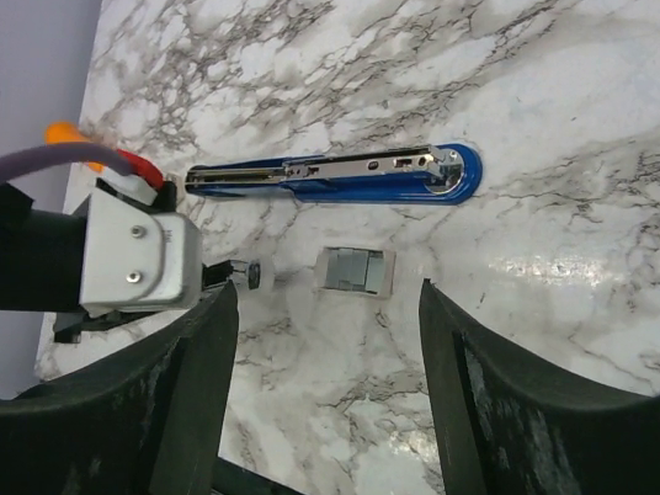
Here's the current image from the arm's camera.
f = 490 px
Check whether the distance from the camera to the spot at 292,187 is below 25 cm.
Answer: No.
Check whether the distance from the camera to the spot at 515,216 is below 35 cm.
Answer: Yes.
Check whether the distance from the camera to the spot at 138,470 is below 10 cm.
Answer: Yes.
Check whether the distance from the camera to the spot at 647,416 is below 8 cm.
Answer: Yes.
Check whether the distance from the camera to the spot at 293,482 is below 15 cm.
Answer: No.
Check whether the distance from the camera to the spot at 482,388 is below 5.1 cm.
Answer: No.
